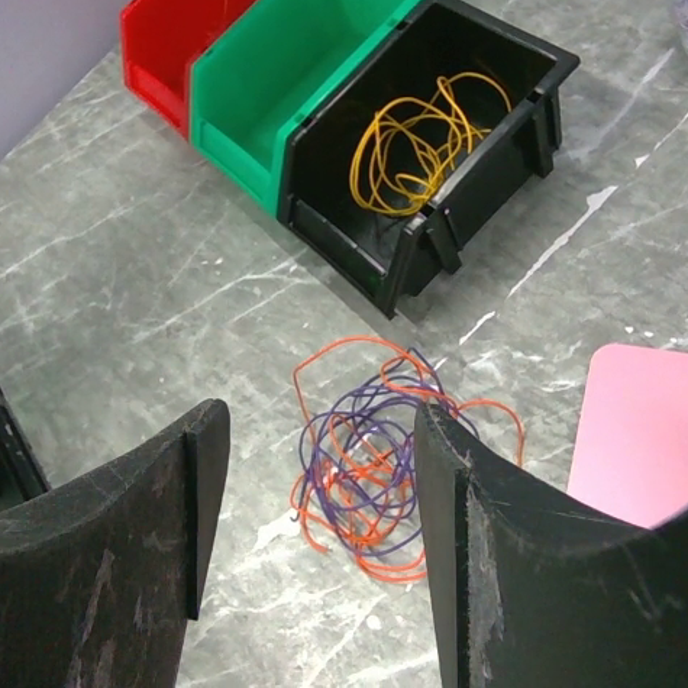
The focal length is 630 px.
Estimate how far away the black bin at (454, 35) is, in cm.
38.1
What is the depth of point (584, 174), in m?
0.414
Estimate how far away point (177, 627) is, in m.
0.104
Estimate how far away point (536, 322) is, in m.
0.390
